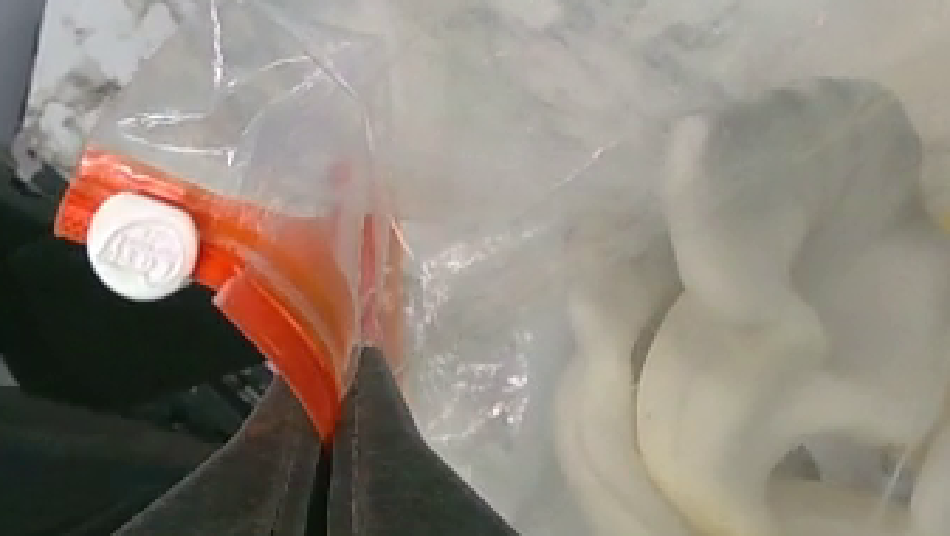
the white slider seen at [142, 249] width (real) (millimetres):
15
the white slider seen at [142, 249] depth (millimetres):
152
